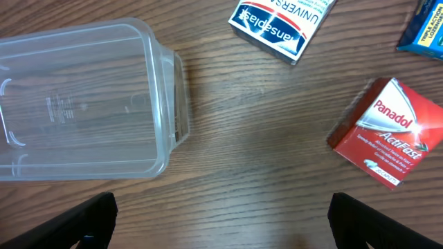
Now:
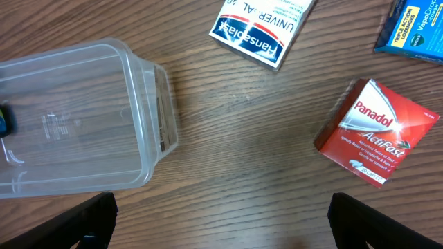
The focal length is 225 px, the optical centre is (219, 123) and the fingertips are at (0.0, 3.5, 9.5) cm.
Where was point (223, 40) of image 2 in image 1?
[242, 28]
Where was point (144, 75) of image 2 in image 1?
[162, 60]
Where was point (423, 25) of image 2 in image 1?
out of view
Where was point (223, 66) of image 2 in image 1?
[239, 57]
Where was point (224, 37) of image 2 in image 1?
[244, 26]
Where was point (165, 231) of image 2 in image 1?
[168, 222]
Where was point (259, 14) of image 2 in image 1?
[283, 4]
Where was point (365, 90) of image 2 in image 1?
[386, 89]
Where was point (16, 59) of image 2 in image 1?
[23, 36]
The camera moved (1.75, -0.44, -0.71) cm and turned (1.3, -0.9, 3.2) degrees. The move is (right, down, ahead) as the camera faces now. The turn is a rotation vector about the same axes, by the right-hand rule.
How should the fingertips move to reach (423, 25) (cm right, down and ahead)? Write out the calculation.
Same point in image 1: out of view, so can't triangulate
Depth by eye ≈ 19.9 cm
Right of the camera ≈ 18.2 cm
Down from the camera ≈ -8.7 cm
From the fingertips = (right, down, depth) - fingertips = (18.2, -8.7, 19.9) - (0.0, 3.5, 9.5) = (18.2, -12.2, 10.4) cm
Between the fingers? no
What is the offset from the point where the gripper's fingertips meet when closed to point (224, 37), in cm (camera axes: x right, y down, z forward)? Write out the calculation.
Same point in image 1: (244, 26)
Lens distortion: small
Corrected for the turn = (244, 26) rotated by (-1.3, 0.9, -3.2) degrees = (242, 31)
Shift in x = 242 - 224 = 18 px
Pixels from centre = 242 - 219 = 23 px
Depth = (focal length · move right - pixels from centre · move ahead) / shift = (225 · 1.75 - 23 · (-0.71)) / 18 = (393.75 - (-16.33)) / 18 = 410.08 / 18 = 22.8 cm
Right of the camera = (x - centre x) · depth / focal length = (224 - 219) · 22.8 / 225 = 0.5 cm
Down from the camera = (y - centre y) · depth / focal length = (37 - 123) · 22.8 / 225 = -8.7 cm
From the fingertips = (right, down, depth) - fingertips = (0.5, -8.7, 22.8) - (0.0, 3.5, 9.5) = (0.5, -12.2, 13.3) cm
Between the fingers? no
